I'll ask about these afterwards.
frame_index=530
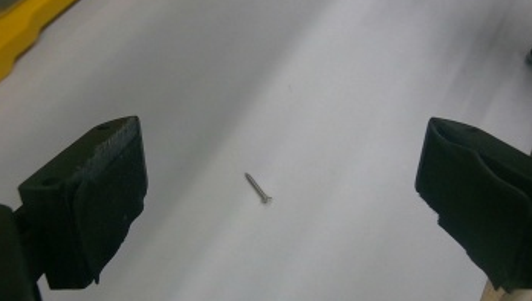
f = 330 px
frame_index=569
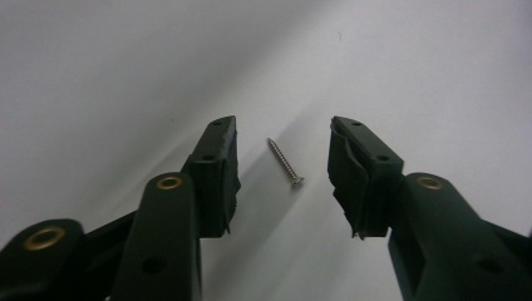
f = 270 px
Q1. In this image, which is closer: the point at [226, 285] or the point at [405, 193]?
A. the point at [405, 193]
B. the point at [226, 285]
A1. A

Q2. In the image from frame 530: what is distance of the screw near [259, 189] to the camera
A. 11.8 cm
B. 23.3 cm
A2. B

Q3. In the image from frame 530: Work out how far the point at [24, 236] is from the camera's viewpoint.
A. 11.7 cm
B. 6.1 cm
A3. B

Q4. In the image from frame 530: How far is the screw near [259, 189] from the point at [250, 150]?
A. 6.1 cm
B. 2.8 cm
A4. B

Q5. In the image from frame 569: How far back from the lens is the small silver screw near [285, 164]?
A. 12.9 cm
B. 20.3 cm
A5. A

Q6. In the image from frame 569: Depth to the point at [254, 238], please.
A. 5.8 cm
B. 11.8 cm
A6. B

